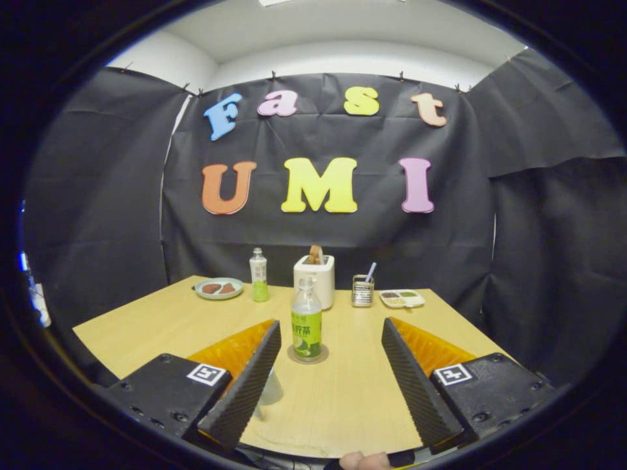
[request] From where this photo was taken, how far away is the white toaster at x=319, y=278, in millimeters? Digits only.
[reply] 639
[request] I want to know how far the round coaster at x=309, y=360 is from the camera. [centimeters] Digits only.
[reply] 37.6
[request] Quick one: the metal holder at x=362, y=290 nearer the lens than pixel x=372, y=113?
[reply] yes
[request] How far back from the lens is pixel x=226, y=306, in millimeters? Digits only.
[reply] 659
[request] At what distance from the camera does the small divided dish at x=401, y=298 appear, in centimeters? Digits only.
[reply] 68.6
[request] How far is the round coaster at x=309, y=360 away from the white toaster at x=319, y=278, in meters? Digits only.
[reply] 0.307
